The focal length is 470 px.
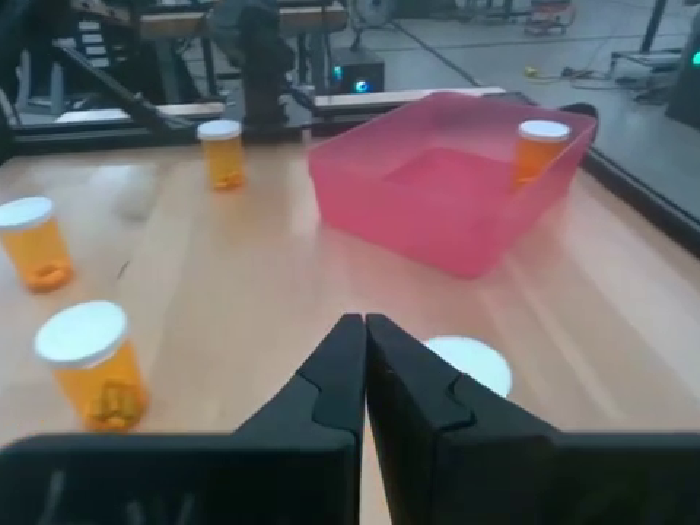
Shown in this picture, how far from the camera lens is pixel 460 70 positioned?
12.208ft

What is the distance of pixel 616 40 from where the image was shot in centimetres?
401.0

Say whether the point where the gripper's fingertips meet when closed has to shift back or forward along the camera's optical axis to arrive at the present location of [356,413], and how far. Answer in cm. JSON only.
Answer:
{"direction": "back", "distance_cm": 4.7}

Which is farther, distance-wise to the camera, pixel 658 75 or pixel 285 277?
pixel 658 75

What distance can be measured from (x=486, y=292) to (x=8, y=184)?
559 millimetres

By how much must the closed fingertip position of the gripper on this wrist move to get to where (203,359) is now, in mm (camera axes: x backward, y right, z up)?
(-203, -103, -47)

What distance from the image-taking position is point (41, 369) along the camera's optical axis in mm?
301

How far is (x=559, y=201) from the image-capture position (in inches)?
19.84

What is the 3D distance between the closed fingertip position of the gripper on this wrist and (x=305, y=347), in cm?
22.1

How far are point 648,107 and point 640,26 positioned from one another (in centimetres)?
98.5

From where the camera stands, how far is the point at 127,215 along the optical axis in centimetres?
48.0

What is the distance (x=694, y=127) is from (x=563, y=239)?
351.6cm

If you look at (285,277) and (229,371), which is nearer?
(229,371)

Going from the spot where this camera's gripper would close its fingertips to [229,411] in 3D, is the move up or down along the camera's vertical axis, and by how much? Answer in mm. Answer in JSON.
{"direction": "down", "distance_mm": 71}

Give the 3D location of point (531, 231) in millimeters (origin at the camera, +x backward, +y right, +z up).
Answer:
(-454, 170, 29)

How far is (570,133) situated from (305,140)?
0.331 metres

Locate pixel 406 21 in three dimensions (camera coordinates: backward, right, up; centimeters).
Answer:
(-450.4, 52.6, 229.4)

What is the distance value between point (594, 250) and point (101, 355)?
0.398 m

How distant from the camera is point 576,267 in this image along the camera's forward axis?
1.329 feet

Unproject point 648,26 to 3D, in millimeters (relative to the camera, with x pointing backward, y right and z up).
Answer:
(-3935, 2409, 1909)

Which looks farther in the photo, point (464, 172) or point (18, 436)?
point (464, 172)

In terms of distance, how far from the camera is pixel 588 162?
0.559 metres

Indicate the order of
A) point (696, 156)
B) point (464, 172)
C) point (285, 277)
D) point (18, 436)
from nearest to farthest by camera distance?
point (18, 436) < point (285, 277) < point (464, 172) < point (696, 156)

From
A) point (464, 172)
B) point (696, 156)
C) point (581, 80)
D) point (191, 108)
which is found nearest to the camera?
point (464, 172)

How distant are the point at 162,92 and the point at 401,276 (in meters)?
1.815

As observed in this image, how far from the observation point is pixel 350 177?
404 millimetres

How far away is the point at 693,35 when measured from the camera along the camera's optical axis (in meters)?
3.101
